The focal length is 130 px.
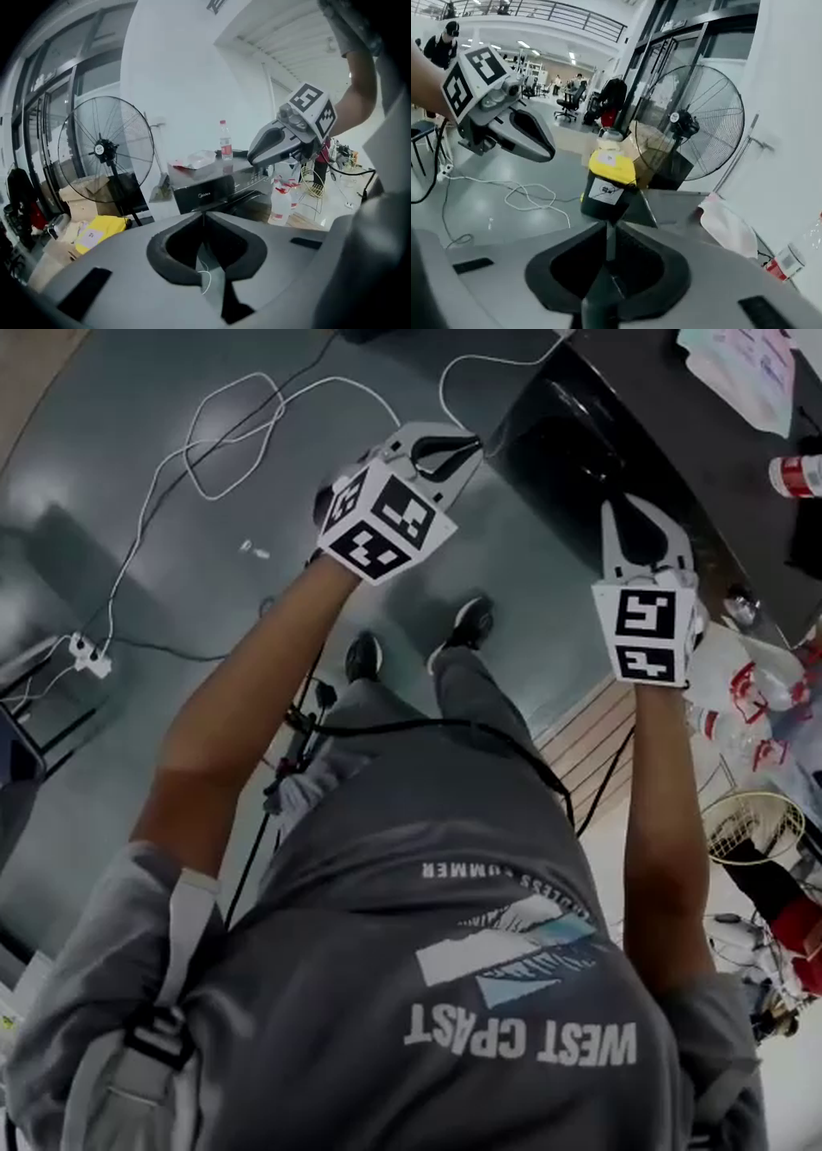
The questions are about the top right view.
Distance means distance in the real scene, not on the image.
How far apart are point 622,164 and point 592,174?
0.269 meters

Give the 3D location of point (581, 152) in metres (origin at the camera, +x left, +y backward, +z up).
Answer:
(0.587, -2.150, 0.203)

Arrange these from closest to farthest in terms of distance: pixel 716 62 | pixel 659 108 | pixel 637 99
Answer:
pixel 716 62
pixel 659 108
pixel 637 99

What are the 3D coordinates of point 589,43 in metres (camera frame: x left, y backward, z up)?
(0.917, -3.482, 4.209)

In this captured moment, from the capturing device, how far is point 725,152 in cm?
68.9

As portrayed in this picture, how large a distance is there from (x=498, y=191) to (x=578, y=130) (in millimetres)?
2364

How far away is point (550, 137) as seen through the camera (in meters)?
0.207

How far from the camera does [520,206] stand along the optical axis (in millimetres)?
963

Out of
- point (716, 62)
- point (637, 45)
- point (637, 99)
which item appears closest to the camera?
point (716, 62)

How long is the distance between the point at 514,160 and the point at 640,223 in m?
1.683

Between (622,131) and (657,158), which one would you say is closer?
(657,158)

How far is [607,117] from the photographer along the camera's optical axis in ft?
10.078

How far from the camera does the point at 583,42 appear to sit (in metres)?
3.424

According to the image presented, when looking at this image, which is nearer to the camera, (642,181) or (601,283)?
(601,283)

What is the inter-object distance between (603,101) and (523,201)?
2.699 m

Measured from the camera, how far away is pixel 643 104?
233.1 cm

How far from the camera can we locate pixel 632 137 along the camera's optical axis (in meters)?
1.611

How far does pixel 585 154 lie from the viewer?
6.959 ft

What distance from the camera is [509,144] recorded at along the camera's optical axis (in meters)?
0.154

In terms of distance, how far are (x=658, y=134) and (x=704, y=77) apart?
37.27 inches

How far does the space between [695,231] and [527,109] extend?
435mm

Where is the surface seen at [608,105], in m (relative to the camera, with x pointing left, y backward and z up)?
(0.165, -2.855, 1.373)

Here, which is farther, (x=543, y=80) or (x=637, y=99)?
(x=543, y=80)
